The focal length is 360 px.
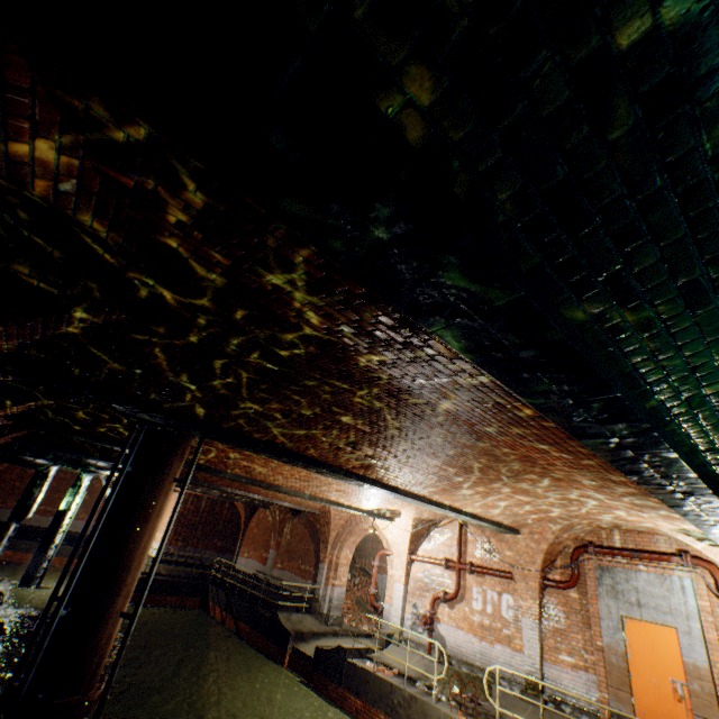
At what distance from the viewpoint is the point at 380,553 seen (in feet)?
49.4

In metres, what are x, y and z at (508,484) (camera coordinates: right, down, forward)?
(2.97, 2.50, 7.17)

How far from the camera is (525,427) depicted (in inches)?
151

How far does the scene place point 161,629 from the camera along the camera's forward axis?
18469 millimetres

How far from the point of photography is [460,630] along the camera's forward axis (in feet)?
37.9

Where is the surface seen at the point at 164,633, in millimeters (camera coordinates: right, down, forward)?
(-10047, 14101, 18531)

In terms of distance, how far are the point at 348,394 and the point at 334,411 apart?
0.70 m

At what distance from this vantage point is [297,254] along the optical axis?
202cm

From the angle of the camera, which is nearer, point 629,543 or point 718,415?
point 718,415

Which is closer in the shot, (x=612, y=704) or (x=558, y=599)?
(x=612, y=704)

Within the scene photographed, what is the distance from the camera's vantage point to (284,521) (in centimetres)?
2108

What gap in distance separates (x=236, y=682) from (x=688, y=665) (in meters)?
15.9

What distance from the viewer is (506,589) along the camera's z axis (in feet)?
36.4

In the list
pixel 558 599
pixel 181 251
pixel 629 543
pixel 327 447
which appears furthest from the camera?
pixel 558 599

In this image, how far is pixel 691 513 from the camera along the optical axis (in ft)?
15.6

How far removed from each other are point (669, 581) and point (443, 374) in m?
9.94

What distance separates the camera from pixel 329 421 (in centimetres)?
534

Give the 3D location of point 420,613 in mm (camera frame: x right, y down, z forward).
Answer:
(2048, 8510, 12023)

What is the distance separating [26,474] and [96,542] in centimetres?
2766

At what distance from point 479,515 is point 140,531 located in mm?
7619

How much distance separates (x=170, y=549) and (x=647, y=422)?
2557 centimetres

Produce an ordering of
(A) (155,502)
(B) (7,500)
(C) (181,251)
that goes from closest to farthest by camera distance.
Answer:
(C) (181,251) < (A) (155,502) < (B) (7,500)
